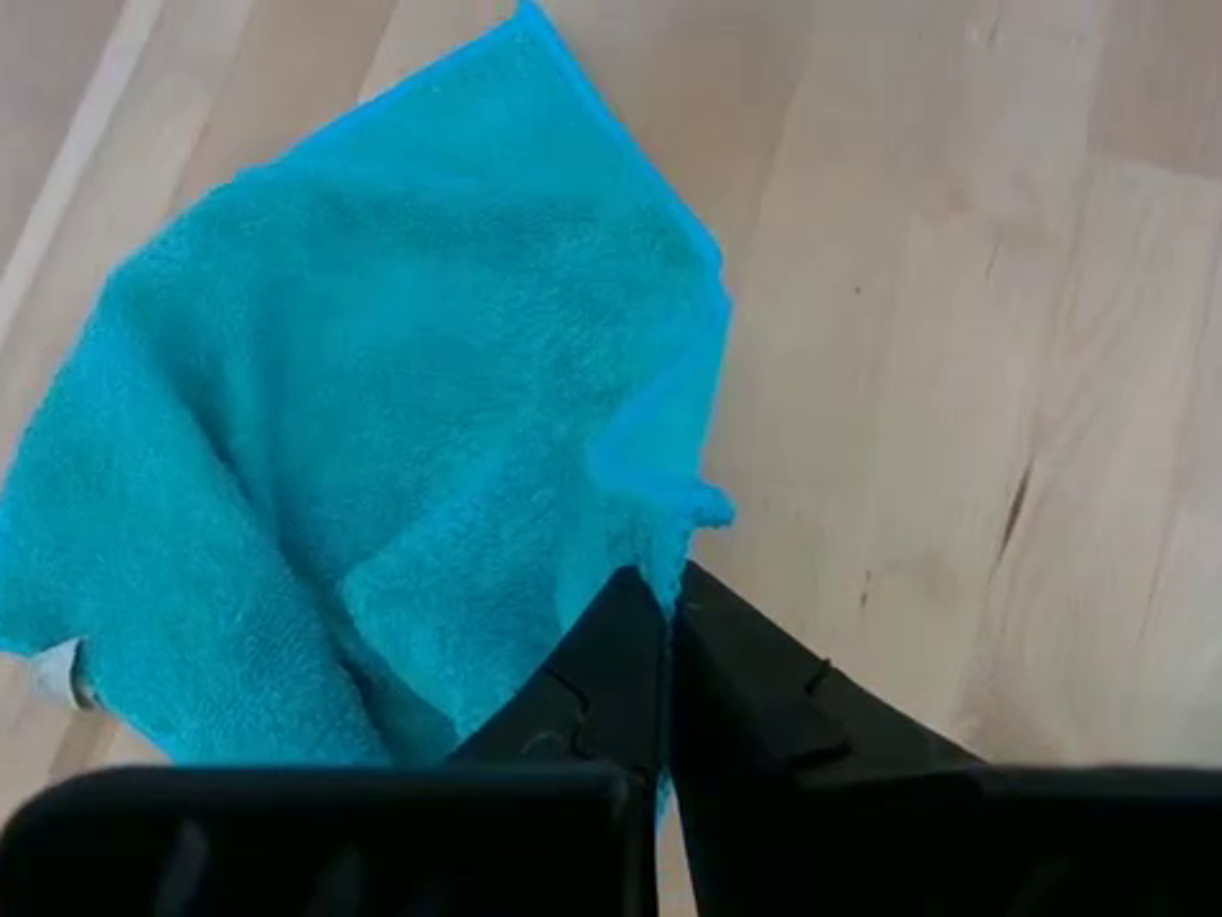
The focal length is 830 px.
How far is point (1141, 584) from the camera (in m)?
0.247
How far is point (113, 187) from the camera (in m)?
0.278
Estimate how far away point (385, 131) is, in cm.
27.6
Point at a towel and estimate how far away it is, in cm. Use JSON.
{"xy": [355, 436], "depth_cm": 25.9}
